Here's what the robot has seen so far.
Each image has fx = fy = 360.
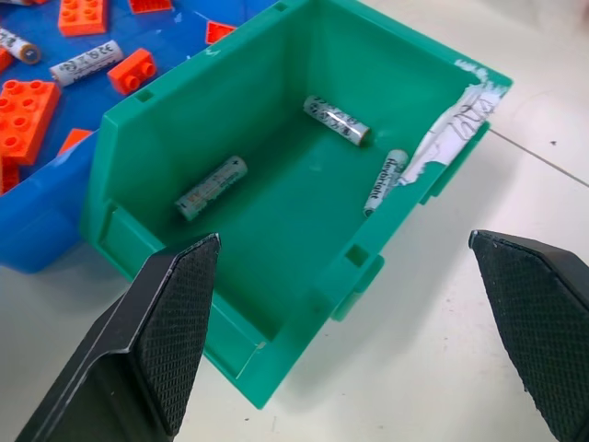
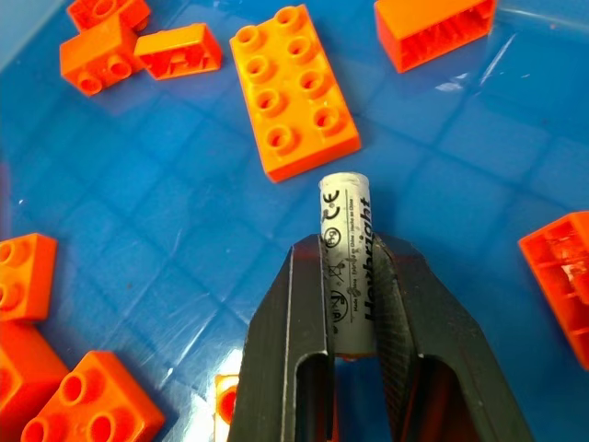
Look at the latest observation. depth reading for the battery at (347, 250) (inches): 4
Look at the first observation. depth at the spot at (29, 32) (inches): 11
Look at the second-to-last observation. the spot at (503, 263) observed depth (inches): 3
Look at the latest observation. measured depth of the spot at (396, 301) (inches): 3
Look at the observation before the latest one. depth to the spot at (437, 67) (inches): 8
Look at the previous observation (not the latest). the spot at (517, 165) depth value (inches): 10
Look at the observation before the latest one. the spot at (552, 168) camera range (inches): 10
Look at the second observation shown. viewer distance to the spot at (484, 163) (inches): 4
